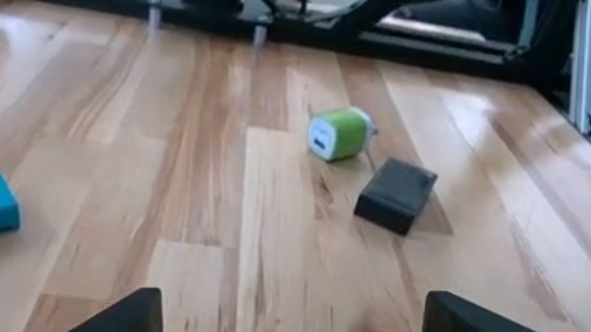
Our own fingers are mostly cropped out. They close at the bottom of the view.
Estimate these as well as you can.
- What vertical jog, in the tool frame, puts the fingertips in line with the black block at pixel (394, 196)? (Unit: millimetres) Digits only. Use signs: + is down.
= 35
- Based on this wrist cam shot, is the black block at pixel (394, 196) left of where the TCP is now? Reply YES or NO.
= NO
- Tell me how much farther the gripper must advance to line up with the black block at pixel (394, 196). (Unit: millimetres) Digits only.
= 216
